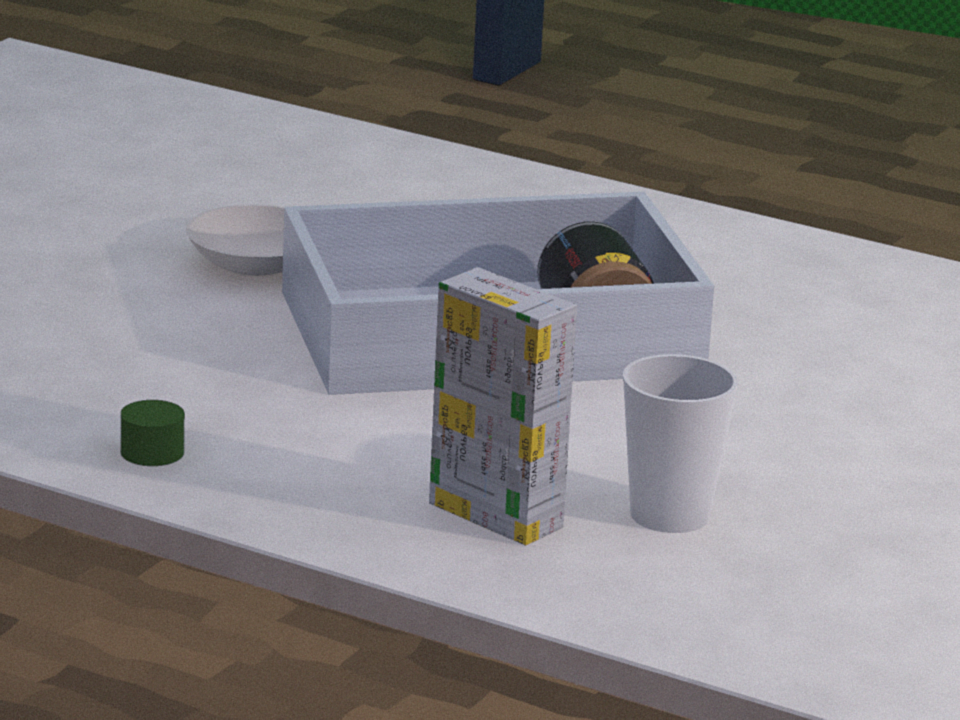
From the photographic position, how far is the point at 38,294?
2.785 m

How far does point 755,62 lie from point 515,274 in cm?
274.1

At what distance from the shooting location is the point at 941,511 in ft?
8.201

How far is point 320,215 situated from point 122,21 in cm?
285.0

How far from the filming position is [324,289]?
2.629 meters

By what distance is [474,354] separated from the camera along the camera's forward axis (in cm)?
239.9

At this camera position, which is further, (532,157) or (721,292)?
(532,157)

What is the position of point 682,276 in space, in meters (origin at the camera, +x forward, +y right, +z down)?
(2.722, 0.159, -0.065)

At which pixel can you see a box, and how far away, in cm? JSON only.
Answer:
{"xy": [502, 404], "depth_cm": 239.4}

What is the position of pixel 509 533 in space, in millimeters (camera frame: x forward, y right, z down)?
(2426, 21, 121)

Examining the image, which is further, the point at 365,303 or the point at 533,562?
the point at 365,303

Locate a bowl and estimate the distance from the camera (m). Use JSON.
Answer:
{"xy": [241, 238], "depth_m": 2.893}

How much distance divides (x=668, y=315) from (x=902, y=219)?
7.558ft

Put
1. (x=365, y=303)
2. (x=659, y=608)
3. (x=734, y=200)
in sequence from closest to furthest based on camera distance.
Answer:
1. (x=659, y=608)
2. (x=365, y=303)
3. (x=734, y=200)

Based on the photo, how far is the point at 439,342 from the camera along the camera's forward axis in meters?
2.419

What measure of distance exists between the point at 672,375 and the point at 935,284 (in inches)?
19.42

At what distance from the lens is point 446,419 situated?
7.991 feet

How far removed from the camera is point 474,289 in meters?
2.392

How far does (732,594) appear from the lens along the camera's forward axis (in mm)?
2367
